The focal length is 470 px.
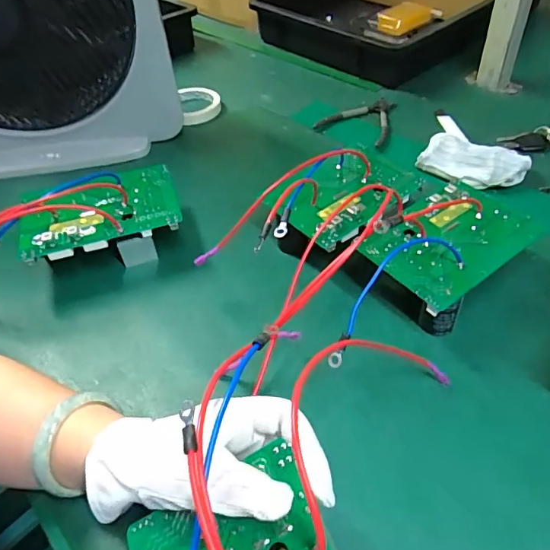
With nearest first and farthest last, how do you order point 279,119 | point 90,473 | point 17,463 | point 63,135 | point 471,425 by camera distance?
point 90,473, point 17,463, point 471,425, point 63,135, point 279,119

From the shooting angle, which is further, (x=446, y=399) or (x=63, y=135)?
(x=63, y=135)

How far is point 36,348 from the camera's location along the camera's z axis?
1.467ft

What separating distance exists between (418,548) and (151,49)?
2.020 ft

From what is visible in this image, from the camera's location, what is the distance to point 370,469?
1.180 ft

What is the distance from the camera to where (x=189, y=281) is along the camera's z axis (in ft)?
1.62

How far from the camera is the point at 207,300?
474 mm

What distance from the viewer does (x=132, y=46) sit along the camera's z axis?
0.57 m

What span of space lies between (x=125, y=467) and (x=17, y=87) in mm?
522

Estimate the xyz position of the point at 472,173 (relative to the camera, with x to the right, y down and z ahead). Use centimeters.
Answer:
(24.3, -12.4, 56.1)

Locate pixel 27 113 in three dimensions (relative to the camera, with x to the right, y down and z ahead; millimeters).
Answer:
(-324, -212, 619)

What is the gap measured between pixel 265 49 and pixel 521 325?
0.70 metres

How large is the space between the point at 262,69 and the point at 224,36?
16.1 centimetres

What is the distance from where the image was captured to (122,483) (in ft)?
0.93

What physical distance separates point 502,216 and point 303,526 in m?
0.35

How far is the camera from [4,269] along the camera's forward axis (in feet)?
1.62

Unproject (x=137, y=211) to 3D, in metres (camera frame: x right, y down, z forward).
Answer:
(-0.145, -0.067, 0.496)

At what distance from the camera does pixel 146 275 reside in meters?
0.51

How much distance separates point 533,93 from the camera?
74.0cm

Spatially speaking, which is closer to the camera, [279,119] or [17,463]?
[17,463]

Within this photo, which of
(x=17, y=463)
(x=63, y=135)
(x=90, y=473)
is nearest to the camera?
(x=90, y=473)

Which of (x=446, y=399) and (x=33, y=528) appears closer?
(x=446, y=399)

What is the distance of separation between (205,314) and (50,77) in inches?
14.87
